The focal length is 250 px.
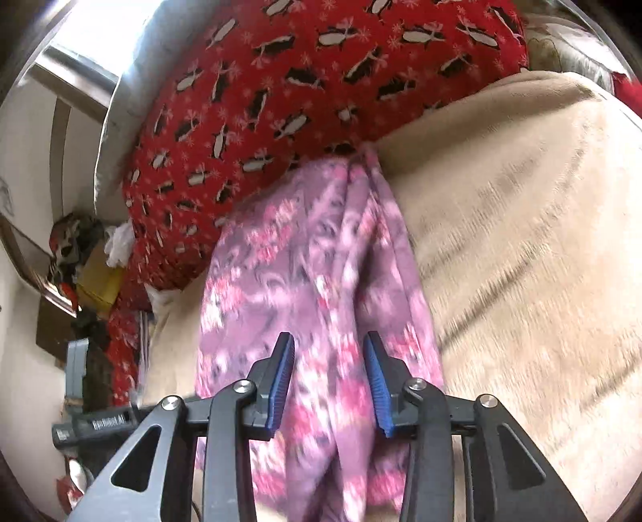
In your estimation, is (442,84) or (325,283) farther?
(442,84)

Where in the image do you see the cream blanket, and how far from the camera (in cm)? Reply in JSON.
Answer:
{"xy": [521, 240], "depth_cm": 9.4}

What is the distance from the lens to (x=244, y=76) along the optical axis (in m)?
0.218

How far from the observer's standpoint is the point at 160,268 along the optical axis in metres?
0.557

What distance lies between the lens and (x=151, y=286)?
2.101 feet

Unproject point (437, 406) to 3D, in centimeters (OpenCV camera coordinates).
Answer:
(3.6, 4.3, 6.5)

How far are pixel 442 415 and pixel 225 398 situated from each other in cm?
7.0

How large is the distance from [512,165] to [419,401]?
0.145 metres

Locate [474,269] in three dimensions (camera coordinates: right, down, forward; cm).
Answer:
(7.7, -0.1, 11.0)

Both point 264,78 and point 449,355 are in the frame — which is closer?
point 449,355

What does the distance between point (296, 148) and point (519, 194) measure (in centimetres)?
28.1

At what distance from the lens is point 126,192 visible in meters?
0.358

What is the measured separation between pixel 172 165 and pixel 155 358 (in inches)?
17.72

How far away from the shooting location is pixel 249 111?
0.845 ft

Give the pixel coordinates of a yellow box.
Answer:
(96, 285)

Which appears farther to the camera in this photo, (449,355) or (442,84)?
(442,84)

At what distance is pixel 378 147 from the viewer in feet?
0.671

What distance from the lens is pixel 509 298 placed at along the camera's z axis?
0.091m

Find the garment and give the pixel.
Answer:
[313, 261]

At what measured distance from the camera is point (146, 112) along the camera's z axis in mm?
236
